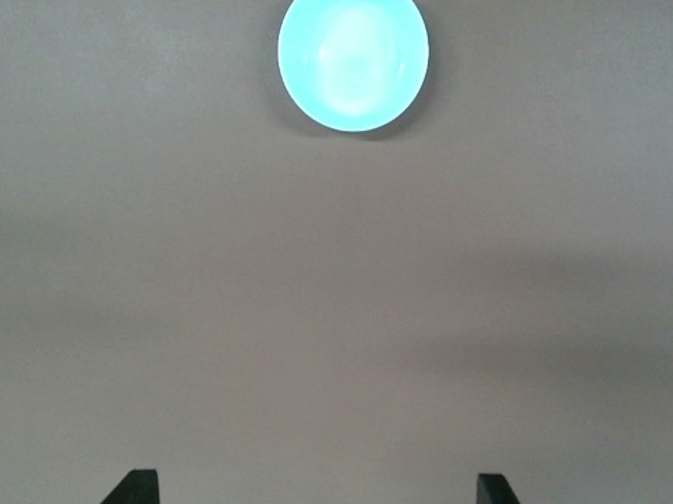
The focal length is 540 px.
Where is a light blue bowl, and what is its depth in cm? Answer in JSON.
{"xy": [353, 46], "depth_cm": 46.2}
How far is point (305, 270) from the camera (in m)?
0.515
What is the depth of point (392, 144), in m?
0.485
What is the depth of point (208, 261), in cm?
51.6
